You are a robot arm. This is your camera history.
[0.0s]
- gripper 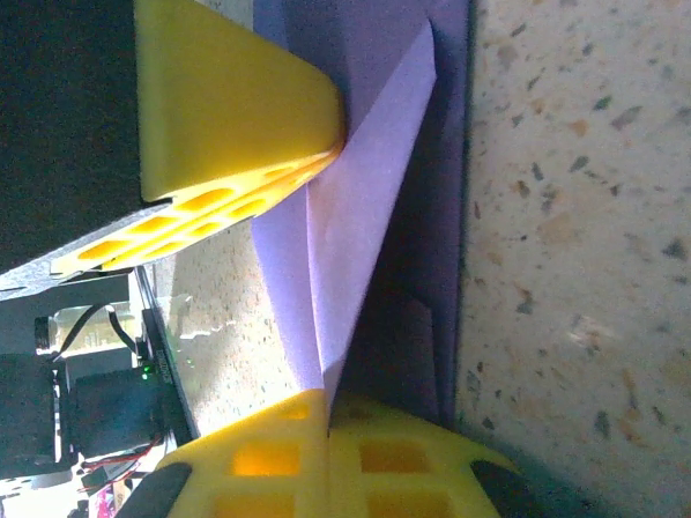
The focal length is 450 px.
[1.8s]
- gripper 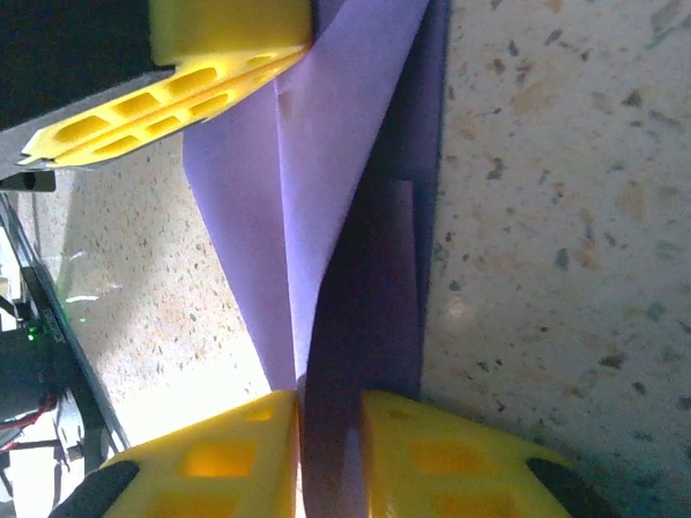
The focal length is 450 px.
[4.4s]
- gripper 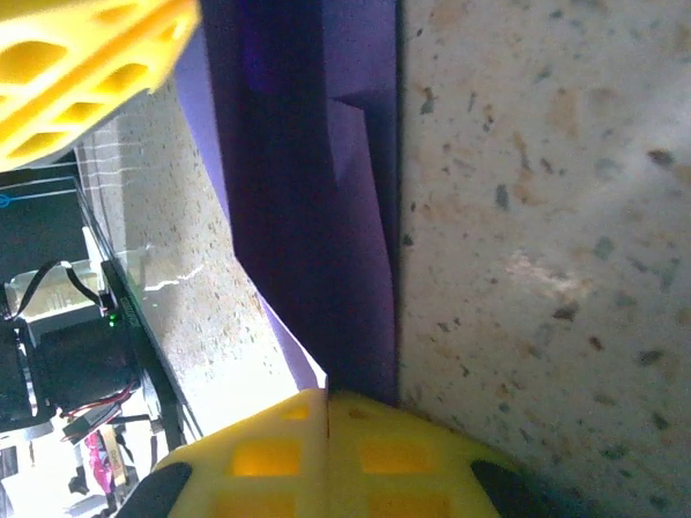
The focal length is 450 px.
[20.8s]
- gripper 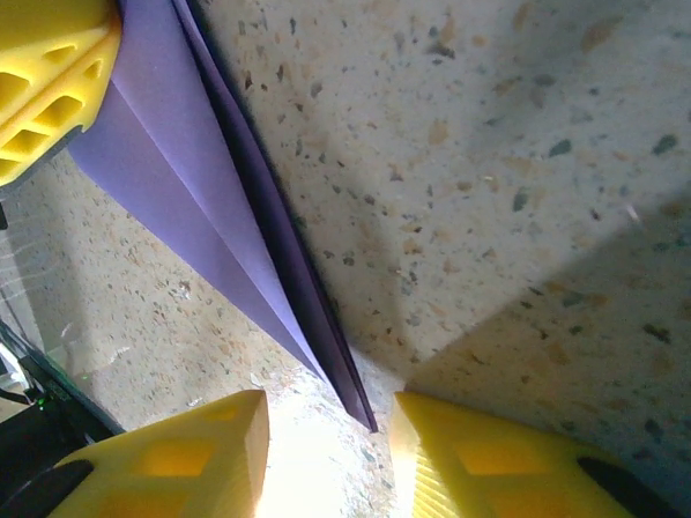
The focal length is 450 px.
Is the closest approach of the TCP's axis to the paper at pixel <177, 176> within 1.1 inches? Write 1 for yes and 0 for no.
0
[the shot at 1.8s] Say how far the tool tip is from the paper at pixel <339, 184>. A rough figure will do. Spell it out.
Two inches.
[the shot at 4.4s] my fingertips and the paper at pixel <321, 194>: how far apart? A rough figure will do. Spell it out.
Two inches.
